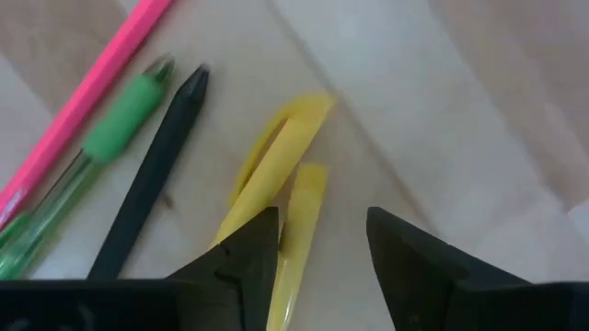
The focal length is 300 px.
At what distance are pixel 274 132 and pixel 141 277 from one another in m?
0.080

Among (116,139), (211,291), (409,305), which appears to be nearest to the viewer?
(211,291)

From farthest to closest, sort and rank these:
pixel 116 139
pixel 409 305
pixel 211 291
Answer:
pixel 116 139 > pixel 409 305 > pixel 211 291

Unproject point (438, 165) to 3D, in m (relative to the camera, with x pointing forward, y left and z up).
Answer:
(0.112, -0.054, 0.001)

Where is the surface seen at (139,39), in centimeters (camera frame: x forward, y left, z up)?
(10.3, 5.4, 4.5)

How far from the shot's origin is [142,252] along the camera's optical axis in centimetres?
11.9

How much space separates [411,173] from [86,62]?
0.417ft

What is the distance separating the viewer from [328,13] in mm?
105

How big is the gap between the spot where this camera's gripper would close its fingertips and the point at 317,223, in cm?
0.8

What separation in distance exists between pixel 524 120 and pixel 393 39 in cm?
5.7

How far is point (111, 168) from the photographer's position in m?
0.114

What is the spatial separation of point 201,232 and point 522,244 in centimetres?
12.6

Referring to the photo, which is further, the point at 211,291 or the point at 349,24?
the point at 349,24

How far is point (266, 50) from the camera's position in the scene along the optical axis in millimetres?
107

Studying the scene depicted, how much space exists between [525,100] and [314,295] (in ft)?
0.356

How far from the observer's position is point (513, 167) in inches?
4.40

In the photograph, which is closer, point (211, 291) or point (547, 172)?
point (211, 291)

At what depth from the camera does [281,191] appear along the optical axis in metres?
0.110

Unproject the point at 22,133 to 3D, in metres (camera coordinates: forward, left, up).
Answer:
(0.113, 0.104, 0.013)

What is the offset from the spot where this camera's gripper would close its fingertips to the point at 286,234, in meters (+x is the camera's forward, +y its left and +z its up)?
(0.003, 0.014, -0.006)

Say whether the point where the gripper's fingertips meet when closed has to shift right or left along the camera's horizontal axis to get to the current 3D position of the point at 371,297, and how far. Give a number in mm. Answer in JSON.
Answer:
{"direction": "right", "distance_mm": 20}

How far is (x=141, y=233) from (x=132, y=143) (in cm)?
3.5

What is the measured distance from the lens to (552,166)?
0.112m

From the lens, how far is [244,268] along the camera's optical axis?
6.3 centimetres

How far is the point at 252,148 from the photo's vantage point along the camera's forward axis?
0.112 metres

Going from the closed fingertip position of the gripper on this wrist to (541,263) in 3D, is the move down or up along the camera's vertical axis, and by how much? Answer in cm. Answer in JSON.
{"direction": "down", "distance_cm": 1.9}
